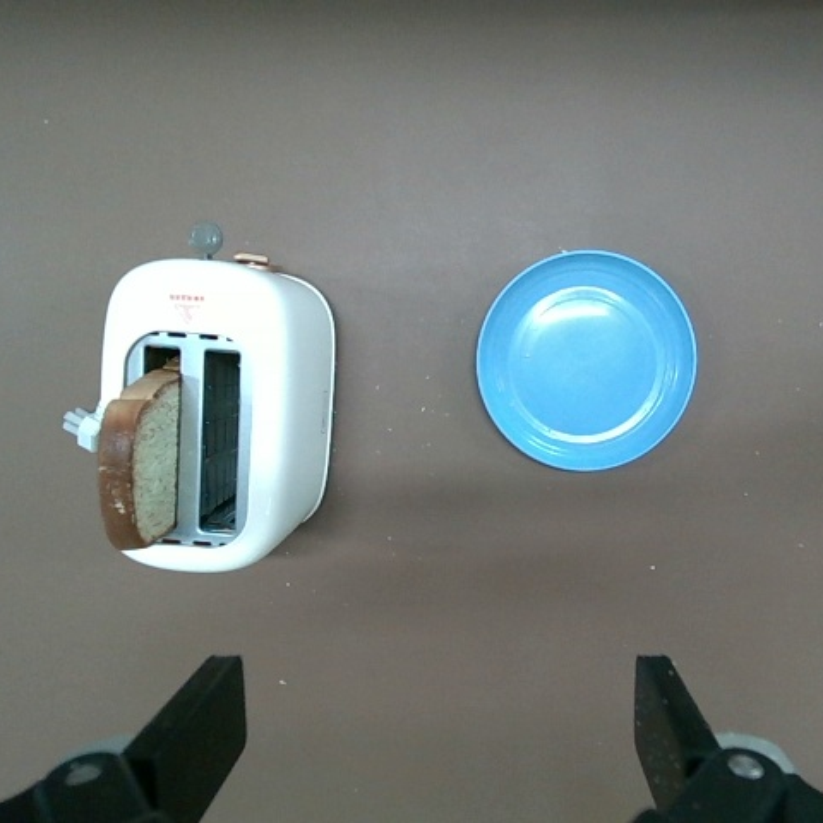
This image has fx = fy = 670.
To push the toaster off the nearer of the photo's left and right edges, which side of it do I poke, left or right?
right
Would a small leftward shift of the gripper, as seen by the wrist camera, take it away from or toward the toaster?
toward
